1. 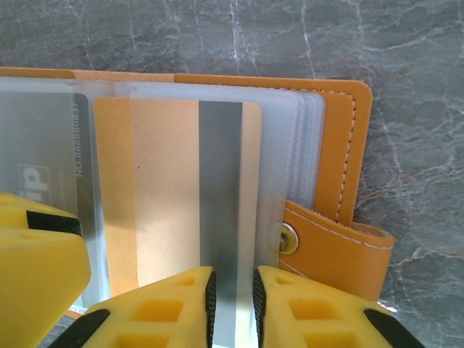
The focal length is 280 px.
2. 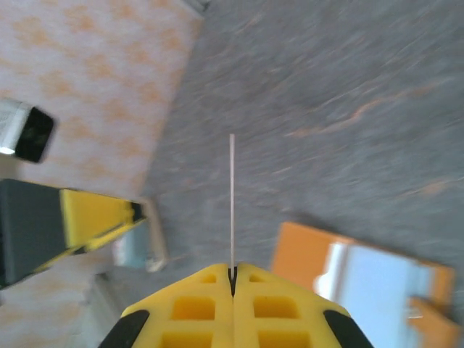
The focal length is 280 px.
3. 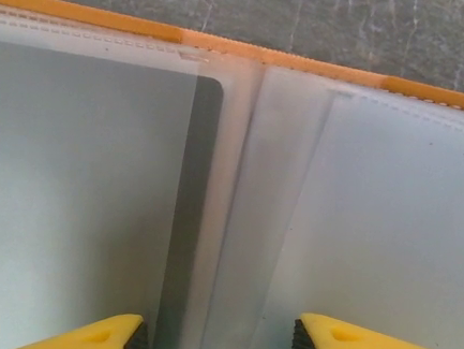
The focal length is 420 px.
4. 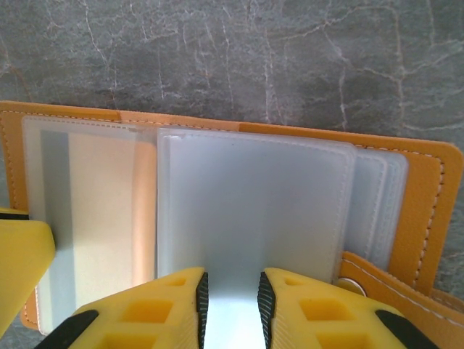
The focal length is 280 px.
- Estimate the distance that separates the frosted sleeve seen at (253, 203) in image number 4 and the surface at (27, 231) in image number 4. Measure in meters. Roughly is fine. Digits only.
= 0.08
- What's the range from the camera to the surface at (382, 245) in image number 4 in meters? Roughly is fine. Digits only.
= 0.07
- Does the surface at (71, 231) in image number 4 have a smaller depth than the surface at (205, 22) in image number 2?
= yes
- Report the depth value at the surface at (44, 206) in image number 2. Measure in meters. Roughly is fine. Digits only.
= 0.16
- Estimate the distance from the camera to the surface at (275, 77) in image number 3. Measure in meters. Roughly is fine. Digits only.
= 0.09
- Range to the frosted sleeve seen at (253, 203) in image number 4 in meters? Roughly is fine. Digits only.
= 0.08
